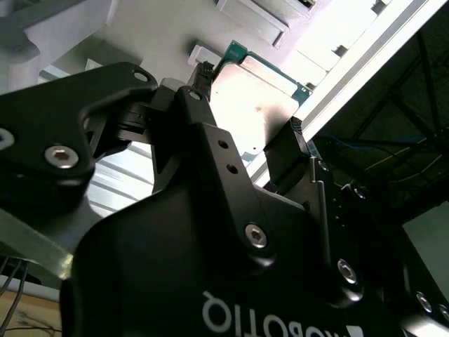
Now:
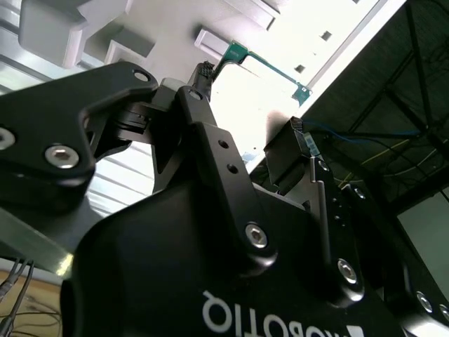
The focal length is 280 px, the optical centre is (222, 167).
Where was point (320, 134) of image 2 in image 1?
[322, 140]
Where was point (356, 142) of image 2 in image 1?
[360, 148]
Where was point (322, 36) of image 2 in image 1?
[335, 51]
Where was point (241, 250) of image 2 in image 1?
on the gripper
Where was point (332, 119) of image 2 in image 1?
[335, 125]
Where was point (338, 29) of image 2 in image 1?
[355, 44]
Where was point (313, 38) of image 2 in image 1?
[327, 54]
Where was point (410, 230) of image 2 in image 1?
[416, 240]
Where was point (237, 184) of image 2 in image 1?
on the gripper
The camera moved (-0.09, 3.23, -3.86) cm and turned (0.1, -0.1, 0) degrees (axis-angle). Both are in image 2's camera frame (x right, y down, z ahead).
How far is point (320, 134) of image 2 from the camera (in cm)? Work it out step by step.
Same point in image 1: (322, 140)
Lens distortion: small
Without the rotation = (322, 140) rotated by (-0.1, 0.1, 0) degrees = (323, 140)
Disparity in y = 140 - 134 = 6 px, too small to triangulate
Depth by eye ≈ 121.4 cm
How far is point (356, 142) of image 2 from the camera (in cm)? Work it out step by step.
Same point in image 1: (360, 148)
Lens distortion: small
Without the rotation = (360, 148) rotated by (-0.1, 0.1, 0) degrees = (361, 148)
Disparity in y = 148 - 142 = 6 px, too small to triangulate
Depth by eye ≈ 122.5 cm
